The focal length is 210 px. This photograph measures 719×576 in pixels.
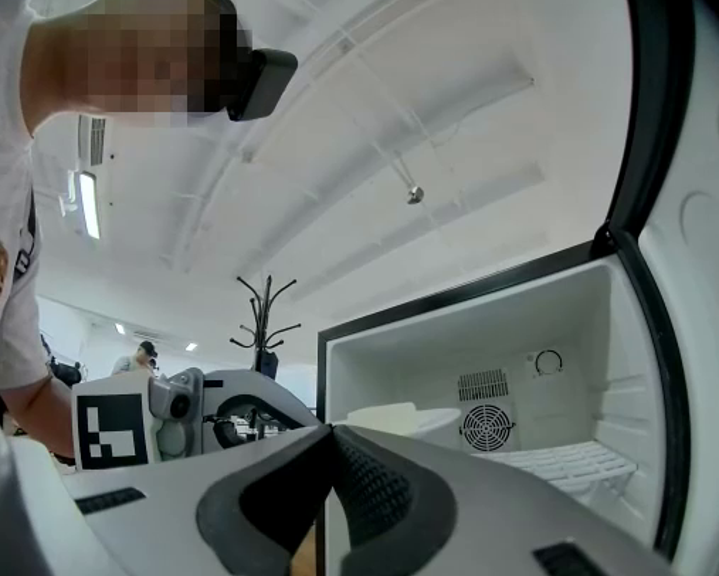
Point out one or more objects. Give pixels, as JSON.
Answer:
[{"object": "fridge", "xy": [558, 308]}]

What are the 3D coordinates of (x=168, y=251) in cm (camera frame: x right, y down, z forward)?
(-380.0, -85.6, 333.4)

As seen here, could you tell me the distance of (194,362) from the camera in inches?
184.22

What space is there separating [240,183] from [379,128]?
6.674 ft

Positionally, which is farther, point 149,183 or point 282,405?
point 149,183

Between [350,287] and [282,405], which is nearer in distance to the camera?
[282,405]

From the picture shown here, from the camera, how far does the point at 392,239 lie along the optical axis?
406.5 centimetres

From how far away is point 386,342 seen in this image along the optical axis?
31.4 centimetres

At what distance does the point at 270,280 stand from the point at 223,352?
17.092ft

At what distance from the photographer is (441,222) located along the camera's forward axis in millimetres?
3721

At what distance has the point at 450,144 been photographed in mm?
2571

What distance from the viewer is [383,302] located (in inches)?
214.85

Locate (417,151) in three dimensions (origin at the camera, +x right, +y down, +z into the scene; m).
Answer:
(0.799, -1.823, 2.655)

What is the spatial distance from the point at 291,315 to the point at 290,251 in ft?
7.184

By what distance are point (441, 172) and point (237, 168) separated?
9.356 feet

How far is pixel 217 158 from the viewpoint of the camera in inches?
89.99

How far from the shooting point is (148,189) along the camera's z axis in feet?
7.472

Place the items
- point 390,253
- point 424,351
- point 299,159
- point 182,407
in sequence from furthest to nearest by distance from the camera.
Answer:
point 390,253 → point 299,159 → point 424,351 → point 182,407
